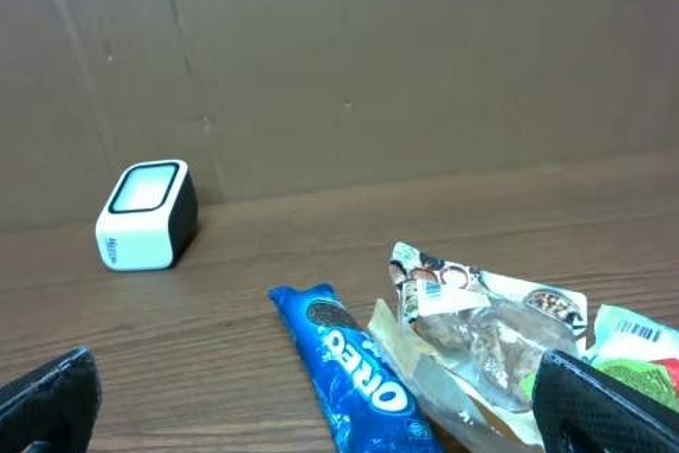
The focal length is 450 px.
(1) What's the left-right and up-down distance between where the gripper is pointing and the blue Oreo pack in inches?
Solution: Right 1.5 inches and down 5.8 inches.
(2) Figure out whether the barcode label seen at column 628, row 327 lies left or right of the hand.
Solution: Right.
(3) How far should I advance the hand so its fingertips are level with the barcode label seen at column 628, row 327 in inches?
Solution: 6.1 inches.
